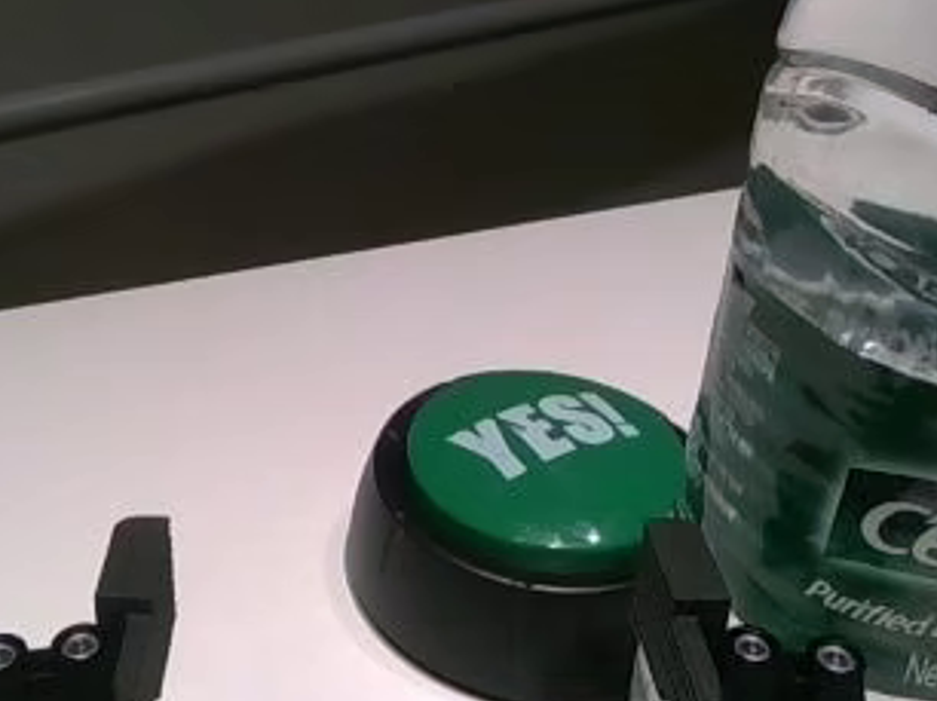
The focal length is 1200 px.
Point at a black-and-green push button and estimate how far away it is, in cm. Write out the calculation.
Pixel: (515, 488)
Endpoints: (466, 687), (552, 374)
Apparent size = √((552 − 466)² + (687 − 374)²) = 325 px
Real size ≈ 7.7 cm
Distance = focal length × real size ÷ apparent size = 1200 × 7.7 ÷ 325 = 28.4 cm
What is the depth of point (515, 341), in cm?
38.7
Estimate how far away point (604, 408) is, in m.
0.286
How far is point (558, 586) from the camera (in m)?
0.245
